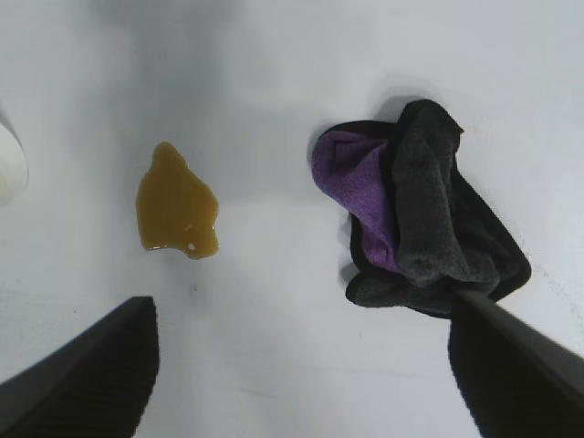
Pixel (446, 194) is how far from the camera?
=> It's about 25.0 cm away.
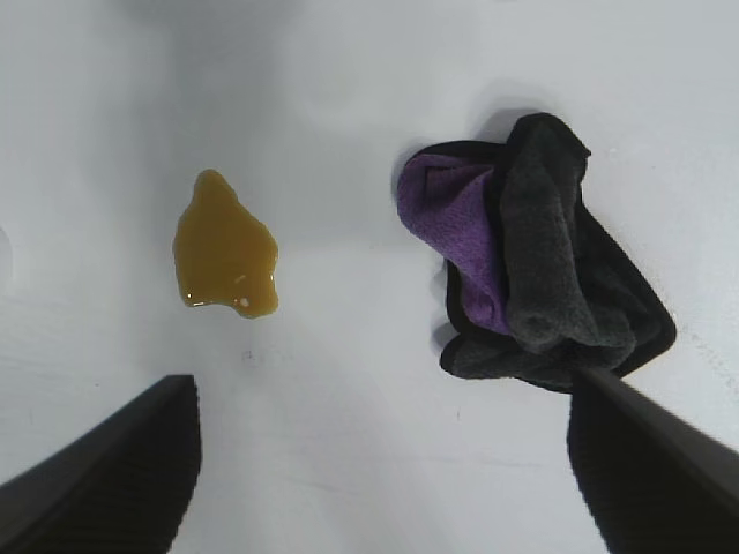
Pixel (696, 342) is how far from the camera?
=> It's about 26.3 cm away.
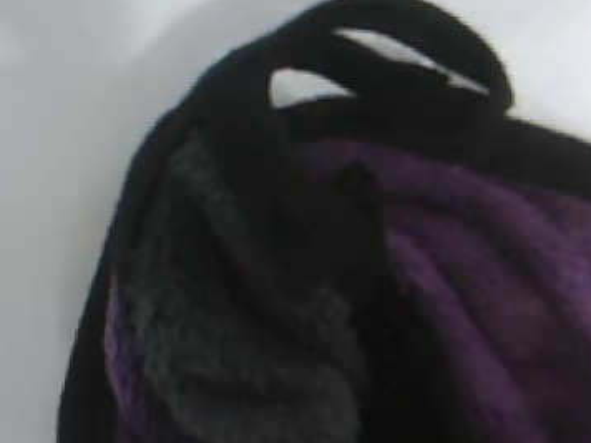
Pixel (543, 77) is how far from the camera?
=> It's about 11.5 cm away.
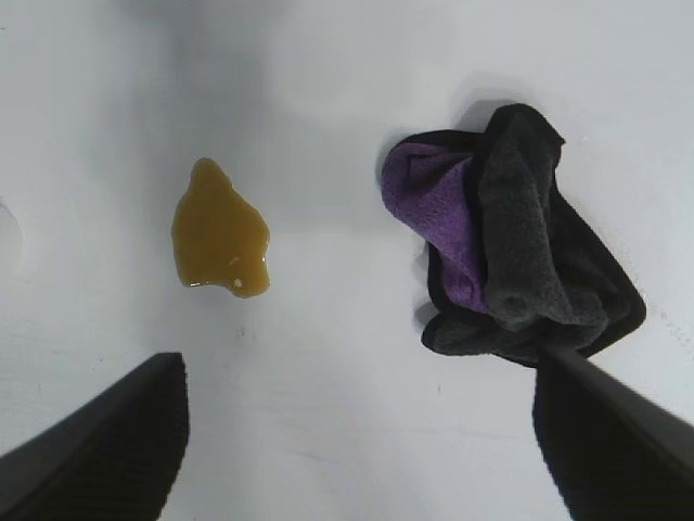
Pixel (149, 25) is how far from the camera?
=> It's about 30.6 cm away.
